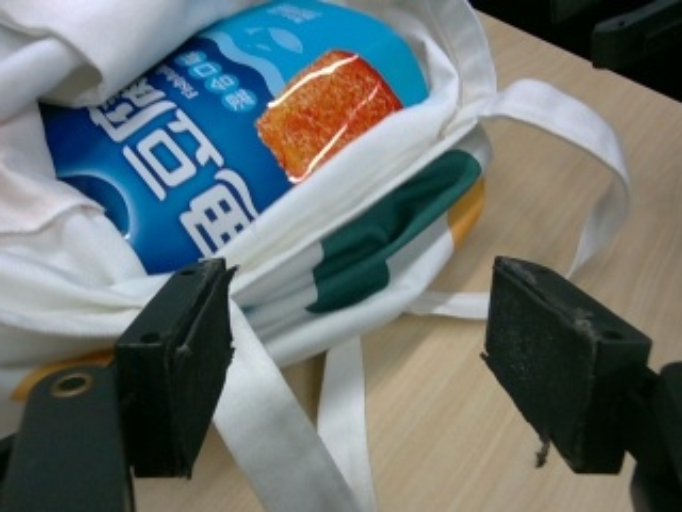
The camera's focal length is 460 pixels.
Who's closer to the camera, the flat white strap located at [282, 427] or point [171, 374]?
point [171, 374]
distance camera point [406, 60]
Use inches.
10.2 inches
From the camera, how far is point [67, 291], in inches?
5.8 inches
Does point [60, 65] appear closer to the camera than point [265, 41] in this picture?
yes
